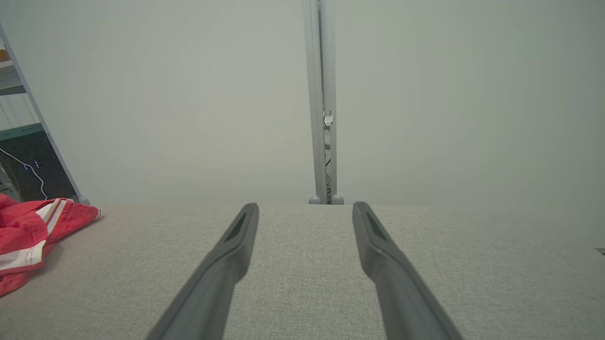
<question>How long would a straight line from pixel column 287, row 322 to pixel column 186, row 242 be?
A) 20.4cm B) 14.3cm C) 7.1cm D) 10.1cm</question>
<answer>A</answer>
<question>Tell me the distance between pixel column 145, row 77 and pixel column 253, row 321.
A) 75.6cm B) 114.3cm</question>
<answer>A</answer>
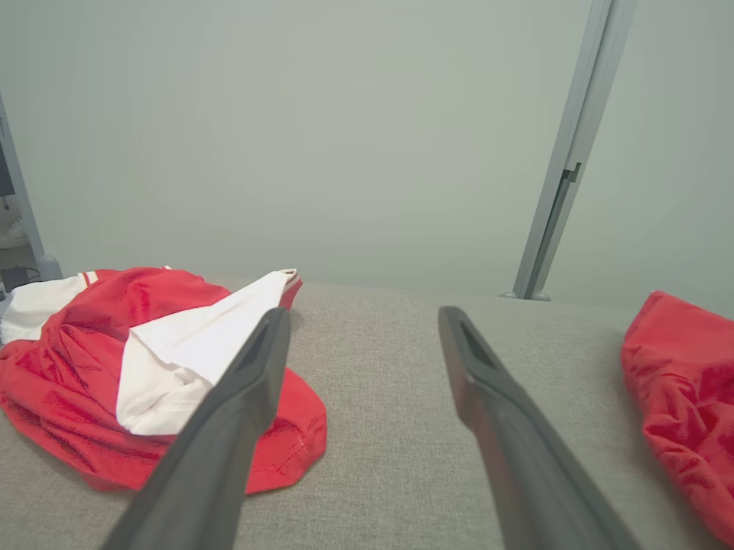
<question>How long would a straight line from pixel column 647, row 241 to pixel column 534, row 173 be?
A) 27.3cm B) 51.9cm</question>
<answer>A</answer>
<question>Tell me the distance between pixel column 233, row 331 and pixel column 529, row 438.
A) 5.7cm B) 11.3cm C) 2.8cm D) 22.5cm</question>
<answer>D</answer>
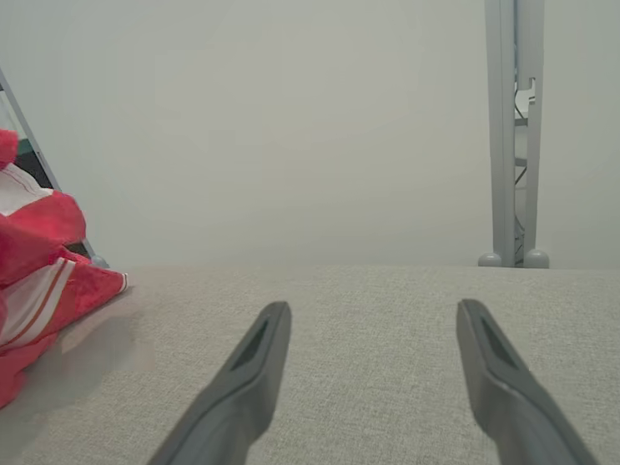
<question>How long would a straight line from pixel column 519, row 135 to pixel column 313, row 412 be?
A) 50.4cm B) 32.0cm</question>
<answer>A</answer>
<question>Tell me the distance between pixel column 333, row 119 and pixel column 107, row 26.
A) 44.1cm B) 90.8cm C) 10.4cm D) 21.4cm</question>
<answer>A</answer>
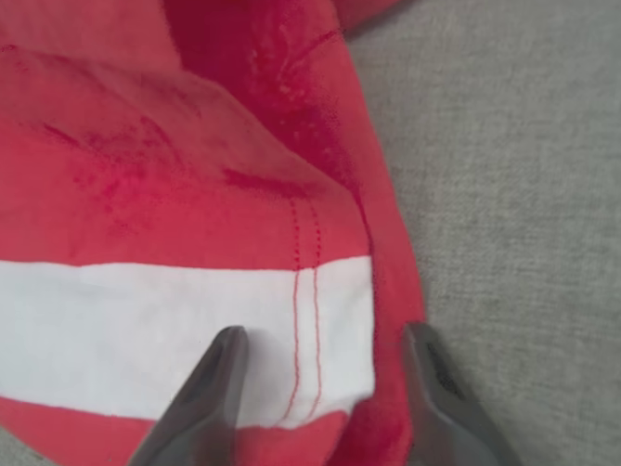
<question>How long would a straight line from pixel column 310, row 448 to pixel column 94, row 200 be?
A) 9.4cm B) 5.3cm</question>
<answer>A</answer>
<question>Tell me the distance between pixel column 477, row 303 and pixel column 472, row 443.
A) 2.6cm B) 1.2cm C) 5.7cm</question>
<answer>A</answer>
